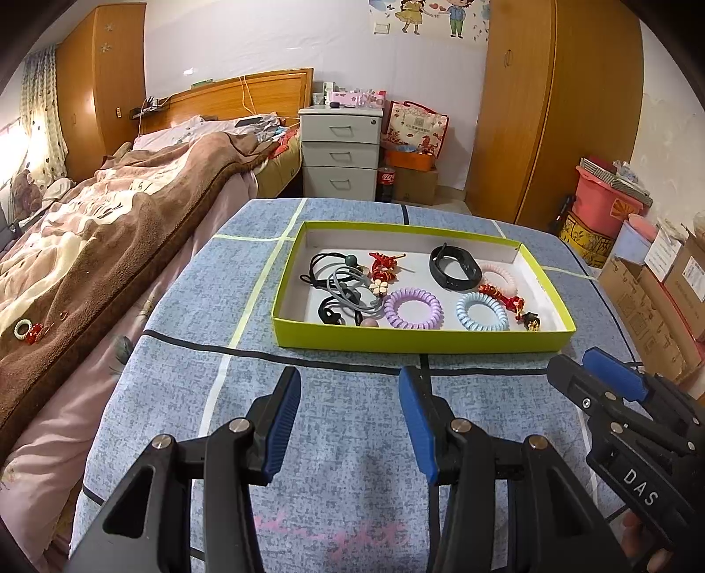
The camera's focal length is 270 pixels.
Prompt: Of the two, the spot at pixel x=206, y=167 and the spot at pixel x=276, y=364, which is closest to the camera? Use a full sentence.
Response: Measured from the camera, the closer of the spot at pixel x=206, y=167 and the spot at pixel x=276, y=364 is the spot at pixel x=276, y=364.

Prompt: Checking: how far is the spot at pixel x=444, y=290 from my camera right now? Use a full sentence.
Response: The camera sees the spot at pixel x=444, y=290 at a depth of 264 mm.

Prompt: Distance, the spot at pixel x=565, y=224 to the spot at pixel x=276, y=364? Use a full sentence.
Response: Taking depth into account, the spot at pixel x=565, y=224 and the spot at pixel x=276, y=364 are 1216 mm apart.

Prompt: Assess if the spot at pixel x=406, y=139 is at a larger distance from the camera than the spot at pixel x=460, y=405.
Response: yes

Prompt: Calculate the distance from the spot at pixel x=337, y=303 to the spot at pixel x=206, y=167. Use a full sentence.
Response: The Euclidean distance from the spot at pixel x=337, y=303 to the spot at pixel x=206, y=167 measures 662 mm.

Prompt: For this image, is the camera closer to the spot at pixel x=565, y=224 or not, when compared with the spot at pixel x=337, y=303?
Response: no

